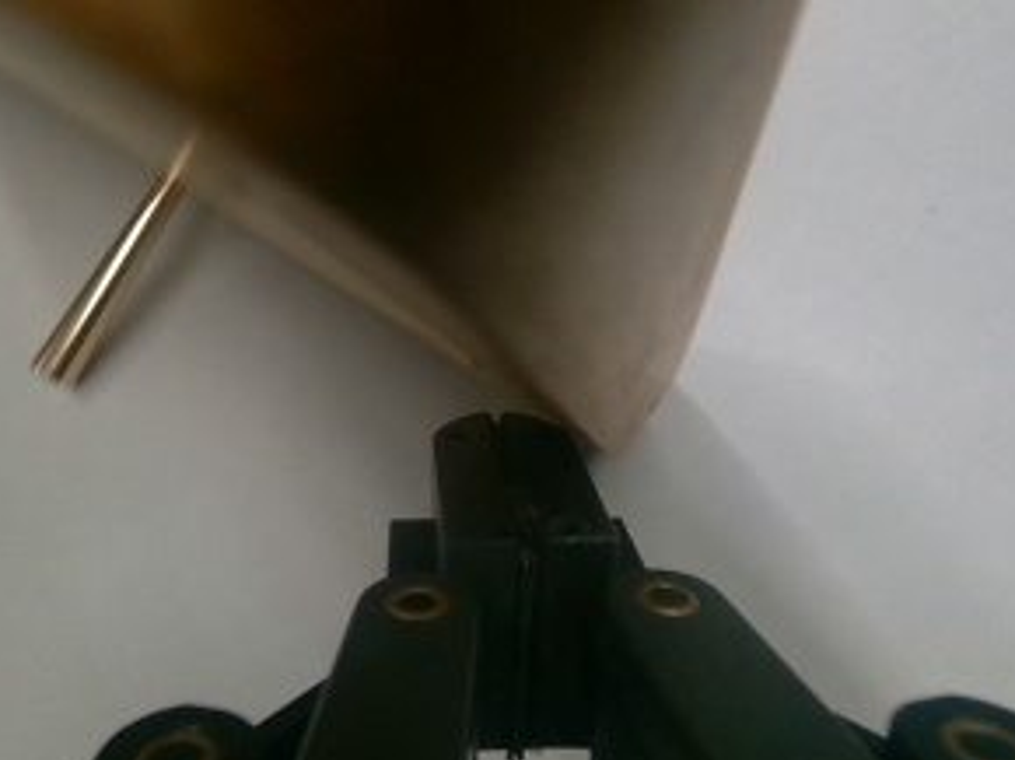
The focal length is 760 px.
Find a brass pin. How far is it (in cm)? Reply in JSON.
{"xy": [75, 341], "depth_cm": 14.0}
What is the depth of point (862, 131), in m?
0.161
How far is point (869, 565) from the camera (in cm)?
12.3
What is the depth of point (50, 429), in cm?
13.3
